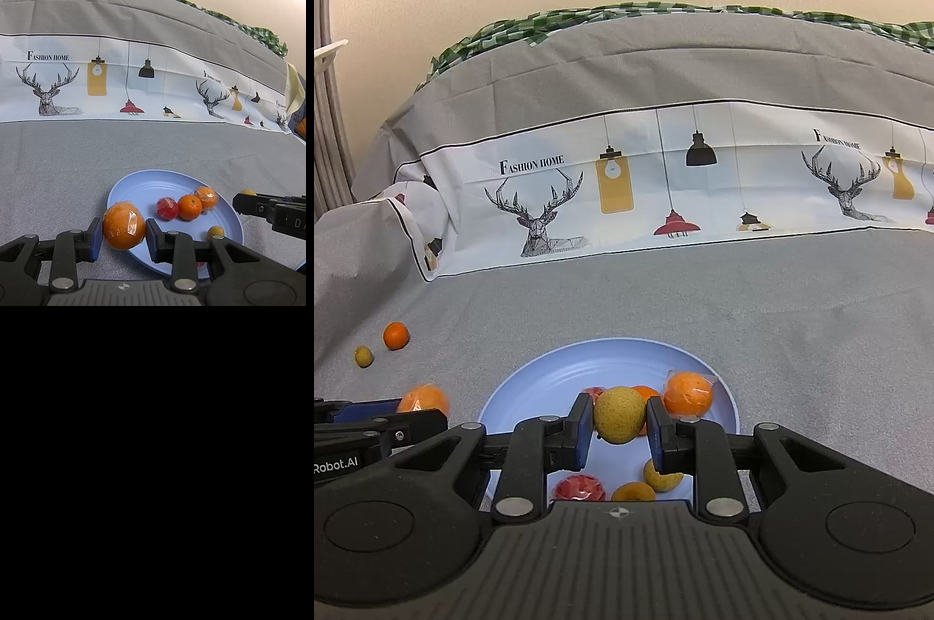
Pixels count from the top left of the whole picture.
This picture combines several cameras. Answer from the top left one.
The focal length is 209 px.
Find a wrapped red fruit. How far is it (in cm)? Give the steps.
Pixel: (168, 208)
Opposite edges: (155, 208), (178, 208)
Span in pixels = 178 - 155 = 23 px
Real span ~ 3.3 cm
Distance = focal length * real span / span in pixels = 209 * 3.3 / 23 = 30.0 cm
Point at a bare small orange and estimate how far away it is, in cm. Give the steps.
Pixel: (189, 207)
Opposite edges: (188, 194), (191, 220)
Span in pixels = sqrt((191 - 188)**2 + (220 - 194)**2) = 26 px
Real span ~ 3.7 cm
Distance = focal length * real span / span in pixels = 209 * 3.7 / 26 = 29.7 cm
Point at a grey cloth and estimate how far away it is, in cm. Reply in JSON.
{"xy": [47, 153], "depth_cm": 37.2}
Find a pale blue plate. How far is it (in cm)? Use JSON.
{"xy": [148, 181], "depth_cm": 33.8}
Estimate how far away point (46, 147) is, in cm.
38.9
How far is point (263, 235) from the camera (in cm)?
28.3
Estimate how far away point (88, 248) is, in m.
0.10
